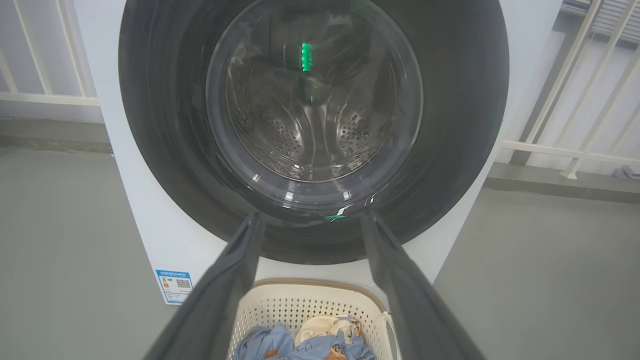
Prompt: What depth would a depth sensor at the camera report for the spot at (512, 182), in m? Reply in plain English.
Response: The spot at (512, 182) sits about 1.222 metres away.

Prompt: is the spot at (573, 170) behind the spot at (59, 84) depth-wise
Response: Yep

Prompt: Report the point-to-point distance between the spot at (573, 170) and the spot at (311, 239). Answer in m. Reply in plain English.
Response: 1.532 metres or so.

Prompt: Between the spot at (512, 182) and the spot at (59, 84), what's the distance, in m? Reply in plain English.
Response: 2.180 metres or so.

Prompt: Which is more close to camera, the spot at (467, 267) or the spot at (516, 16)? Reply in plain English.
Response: The spot at (516, 16) is in front.

